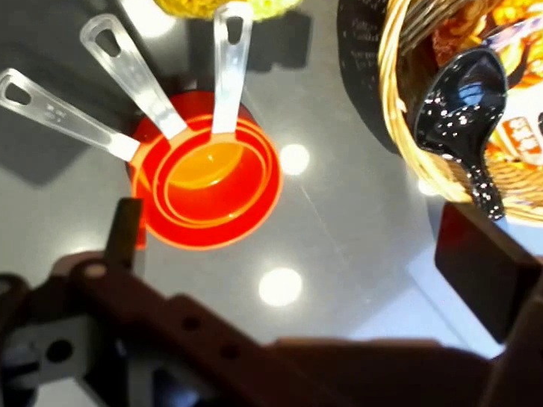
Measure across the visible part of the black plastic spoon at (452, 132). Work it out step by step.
Actual span ≈ 4.6 cm
Opposite edges: (413, 131), (491, 133)
Apparent span = √((491 - 413)² + (133 - 131)²) = 78 px
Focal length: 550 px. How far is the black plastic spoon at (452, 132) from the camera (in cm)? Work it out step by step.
Distance from the camera = focal length × actual span / apparent span = 550 × 4.6 / 78 = 32.4 cm
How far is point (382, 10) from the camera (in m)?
0.334
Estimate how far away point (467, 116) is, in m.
0.304
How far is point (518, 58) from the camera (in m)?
0.305
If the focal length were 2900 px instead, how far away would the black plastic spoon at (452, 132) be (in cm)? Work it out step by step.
Distance from the camera = focal length × actual span / apparent span = 2900 × 4.6 / 78 = 171.0 cm
